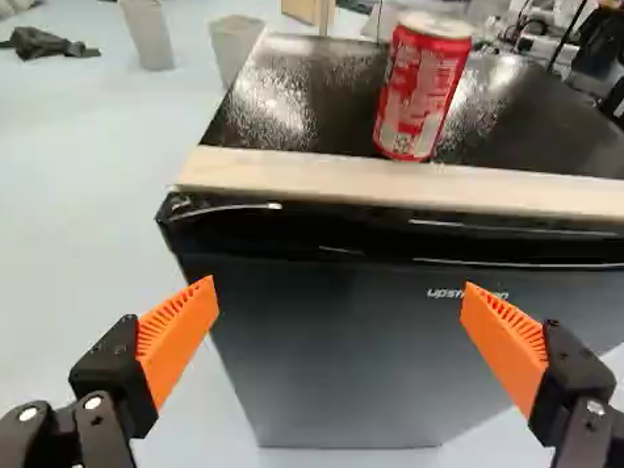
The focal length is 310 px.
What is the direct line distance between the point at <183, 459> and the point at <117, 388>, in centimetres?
approx. 84.4 centimetres

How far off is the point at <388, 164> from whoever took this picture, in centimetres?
approx. 26.8 centimetres

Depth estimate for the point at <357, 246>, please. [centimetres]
approx. 24.1 centimetres

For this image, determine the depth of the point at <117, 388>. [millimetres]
approx. 120 millimetres

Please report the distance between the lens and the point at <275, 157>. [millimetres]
approx. 272 millimetres

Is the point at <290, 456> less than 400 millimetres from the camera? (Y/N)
N

